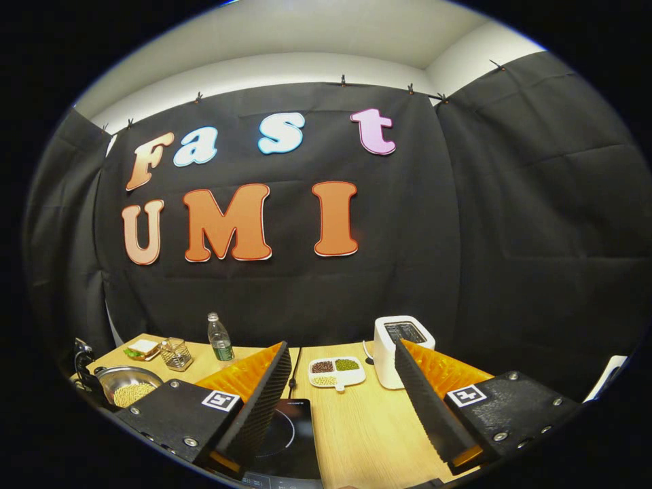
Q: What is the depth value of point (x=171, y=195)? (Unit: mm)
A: Roughly 728 mm from the viewpoint.
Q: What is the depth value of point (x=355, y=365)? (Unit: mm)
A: Roughly 539 mm from the viewpoint.
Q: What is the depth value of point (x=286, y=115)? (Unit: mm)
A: Roughly 780 mm from the viewpoint.
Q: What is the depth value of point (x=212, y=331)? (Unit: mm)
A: Roughly 515 mm from the viewpoint.
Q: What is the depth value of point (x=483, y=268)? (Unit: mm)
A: Roughly 692 mm from the viewpoint.
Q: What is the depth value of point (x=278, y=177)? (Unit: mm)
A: Roughly 774 mm from the viewpoint.
